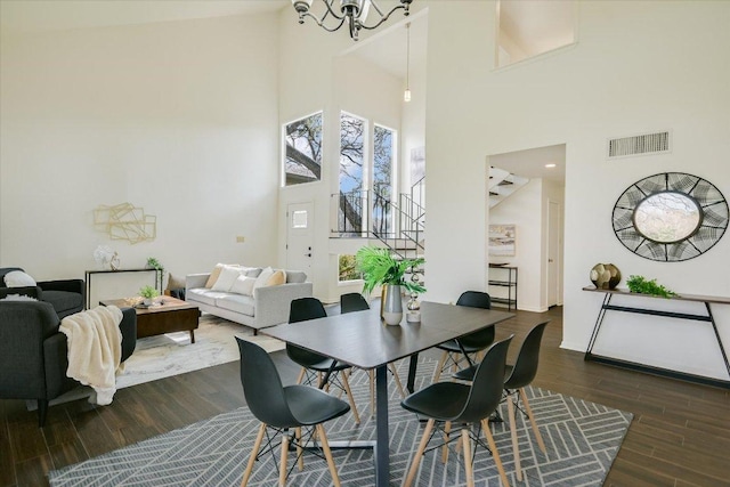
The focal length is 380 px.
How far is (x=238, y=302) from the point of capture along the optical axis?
17.4 feet

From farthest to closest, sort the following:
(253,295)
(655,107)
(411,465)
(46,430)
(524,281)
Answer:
1. (524,281)
2. (253,295)
3. (655,107)
4. (46,430)
5. (411,465)

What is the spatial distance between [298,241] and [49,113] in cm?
461

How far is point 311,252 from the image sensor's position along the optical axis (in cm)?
802

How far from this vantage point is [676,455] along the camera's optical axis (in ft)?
7.75

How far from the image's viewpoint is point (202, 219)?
24.6ft

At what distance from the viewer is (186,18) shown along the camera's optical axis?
714cm

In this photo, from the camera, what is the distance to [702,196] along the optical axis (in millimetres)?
3699

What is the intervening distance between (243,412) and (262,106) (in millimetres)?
7162

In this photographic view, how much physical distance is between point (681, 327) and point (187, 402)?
4668 millimetres

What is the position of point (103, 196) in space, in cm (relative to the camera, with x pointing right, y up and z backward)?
(-436, 78, -639)

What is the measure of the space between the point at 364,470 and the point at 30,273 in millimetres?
6223

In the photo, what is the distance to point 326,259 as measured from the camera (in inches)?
304

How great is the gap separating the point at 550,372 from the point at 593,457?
5.16 ft

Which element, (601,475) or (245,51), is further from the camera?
(245,51)

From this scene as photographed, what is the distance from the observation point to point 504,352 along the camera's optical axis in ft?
5.99

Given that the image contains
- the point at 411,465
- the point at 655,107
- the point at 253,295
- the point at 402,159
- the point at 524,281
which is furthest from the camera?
the point at 402,159

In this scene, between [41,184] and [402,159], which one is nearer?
[41,184]

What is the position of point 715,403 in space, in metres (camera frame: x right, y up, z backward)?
(2.90, -1.32, -3.17)

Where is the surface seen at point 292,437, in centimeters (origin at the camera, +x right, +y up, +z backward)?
(-37, -99, -197)

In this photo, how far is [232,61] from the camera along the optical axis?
789 cm

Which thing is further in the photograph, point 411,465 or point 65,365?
point 65,365

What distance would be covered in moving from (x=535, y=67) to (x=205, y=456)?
17.4 feet
